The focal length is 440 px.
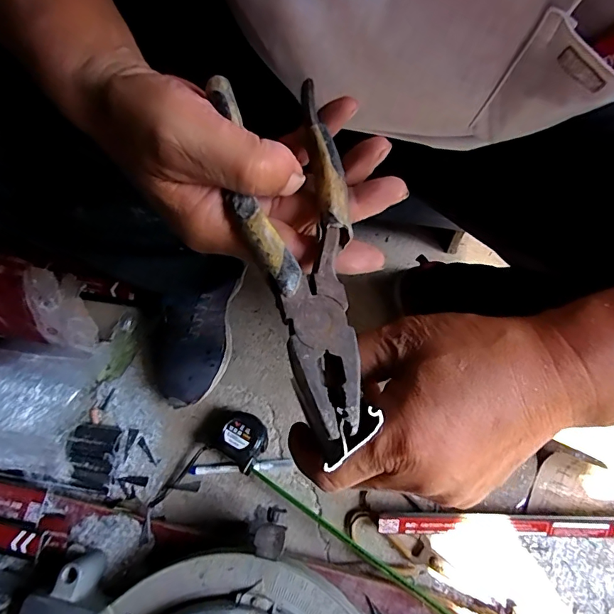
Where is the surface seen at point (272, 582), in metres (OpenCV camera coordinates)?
(-0.037, 0.302, 0.498)

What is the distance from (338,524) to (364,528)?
3.5 cm

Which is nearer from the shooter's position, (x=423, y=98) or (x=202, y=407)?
(x=423, y=98)

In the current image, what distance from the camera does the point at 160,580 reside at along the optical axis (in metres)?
0.508

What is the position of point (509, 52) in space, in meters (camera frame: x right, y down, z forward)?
(0.102, -0.129, 0.217)

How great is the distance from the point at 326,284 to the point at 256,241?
0.038 meters

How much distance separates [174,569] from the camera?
1.670 ft

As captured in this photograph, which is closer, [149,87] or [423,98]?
[149,87]

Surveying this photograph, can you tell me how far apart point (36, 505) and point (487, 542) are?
1.894ft

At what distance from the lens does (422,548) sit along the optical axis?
0.573 m

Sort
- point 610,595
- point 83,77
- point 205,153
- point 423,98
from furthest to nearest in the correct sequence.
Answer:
point 610,595, point 423,98, point 83,77, point 205,153

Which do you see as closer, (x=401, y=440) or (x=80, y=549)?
(x=401, y=440)

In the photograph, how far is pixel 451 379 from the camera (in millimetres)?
200

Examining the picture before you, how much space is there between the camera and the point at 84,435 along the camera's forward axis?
0.629m

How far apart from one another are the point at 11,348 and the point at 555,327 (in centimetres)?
68.6

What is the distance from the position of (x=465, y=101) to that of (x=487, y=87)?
1.9 centimetres

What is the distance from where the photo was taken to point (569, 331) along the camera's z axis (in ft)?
0.662

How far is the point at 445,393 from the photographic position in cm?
19.8

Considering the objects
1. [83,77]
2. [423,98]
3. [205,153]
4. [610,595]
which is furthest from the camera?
[610,595]

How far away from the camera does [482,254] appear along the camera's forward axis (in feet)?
2.368

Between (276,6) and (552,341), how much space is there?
234mm

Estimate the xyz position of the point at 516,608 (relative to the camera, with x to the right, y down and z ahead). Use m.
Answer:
(0.259, 0.372, 0.546)

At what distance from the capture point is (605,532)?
22.00 inches
